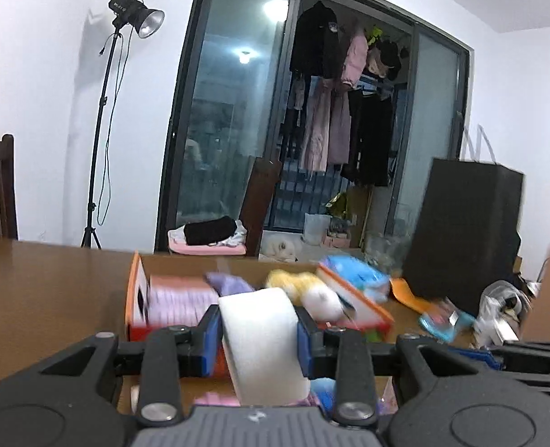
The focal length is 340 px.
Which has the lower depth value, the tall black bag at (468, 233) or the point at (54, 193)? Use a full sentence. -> Of the tall black bag at (468, 233) and the point at (54, 193), the one in front from the camera's view is the tall black bag at (468, 233).
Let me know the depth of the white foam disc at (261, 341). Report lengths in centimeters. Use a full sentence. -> In this image, the depth of the white foam disc at (261, 341) is roughly 13 cm.
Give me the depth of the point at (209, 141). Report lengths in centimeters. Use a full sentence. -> The scene depth at the point at (209, 141) is 203 cm.
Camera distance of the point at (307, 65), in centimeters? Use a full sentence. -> The point at (307, 65) lies at roughly 260 cm from the camera.
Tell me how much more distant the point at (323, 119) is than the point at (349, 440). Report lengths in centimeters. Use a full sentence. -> The extra depth of the point at (323, 119) over the point at (349, 440) is 314 cm.
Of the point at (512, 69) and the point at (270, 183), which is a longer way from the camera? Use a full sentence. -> Of the pair the point at (512, 69) and the point at (270, 183), the one farther out is the point at (512, 69).
